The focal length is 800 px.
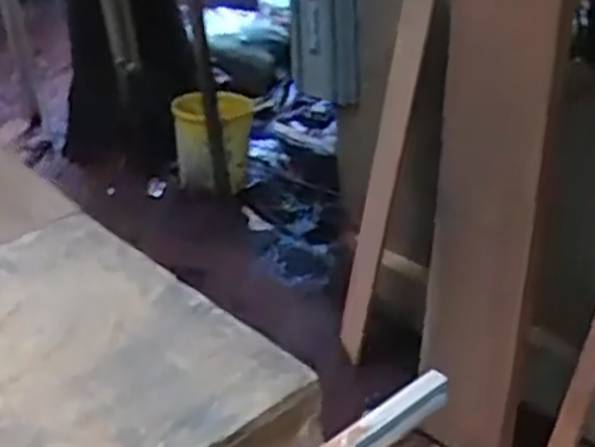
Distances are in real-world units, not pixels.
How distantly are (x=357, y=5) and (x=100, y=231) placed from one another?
41.57 inches

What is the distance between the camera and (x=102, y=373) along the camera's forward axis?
0.964 meters

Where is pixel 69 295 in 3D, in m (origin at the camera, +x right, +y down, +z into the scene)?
(-0.342, 0.107, 1.180)

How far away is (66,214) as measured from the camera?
1350mm

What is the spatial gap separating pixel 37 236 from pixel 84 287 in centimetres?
19.0

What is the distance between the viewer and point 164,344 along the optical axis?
100.9 centimetres

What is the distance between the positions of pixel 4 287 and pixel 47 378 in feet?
0.813

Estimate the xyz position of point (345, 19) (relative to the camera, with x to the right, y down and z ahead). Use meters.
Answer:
(0.121, -0.529, 2.132)

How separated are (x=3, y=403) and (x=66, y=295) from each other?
0.255 metres

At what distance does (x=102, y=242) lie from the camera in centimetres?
124.5

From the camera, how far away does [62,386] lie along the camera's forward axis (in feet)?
3.131

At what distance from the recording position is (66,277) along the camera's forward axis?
119.3 centimetres

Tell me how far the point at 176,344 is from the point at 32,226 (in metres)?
0.445

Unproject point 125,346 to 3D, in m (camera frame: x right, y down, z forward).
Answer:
(-0.218, 0.156, 0.994)

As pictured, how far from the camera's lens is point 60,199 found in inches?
54.24

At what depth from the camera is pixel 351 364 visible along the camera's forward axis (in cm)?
249.1

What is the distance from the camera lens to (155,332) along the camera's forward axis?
1.018 metres
